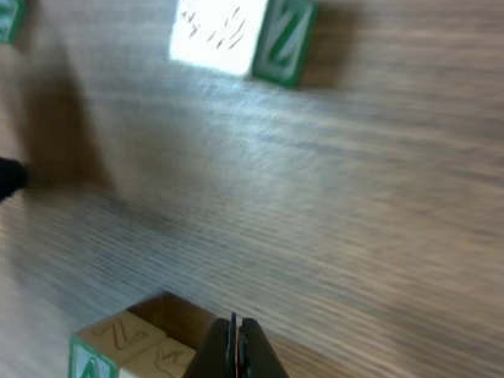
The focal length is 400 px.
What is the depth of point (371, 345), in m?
0.13
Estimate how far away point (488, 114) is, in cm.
10.6
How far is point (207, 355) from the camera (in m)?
0.07
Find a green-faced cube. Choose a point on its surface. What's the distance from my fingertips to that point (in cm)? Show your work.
Where the fingertips would meet: at (235, 336), depth ≈ 9.5 cm
Green-faced cube: at (246, 12), depth ≈ 10.7 cm
Ahead = object depth - fingertip depth = 10.7 - 9.5 = 1.2 cm
Right of the fingertips ≈ 0.3 cm
Down from the fingertips ≈ -8.3 cm
Distance = sqrt(ahead^2 + right^2 + down^2) = sqrt(1.2^2 + 0.3^2 + (-8.3)^2) = 8.4 cm
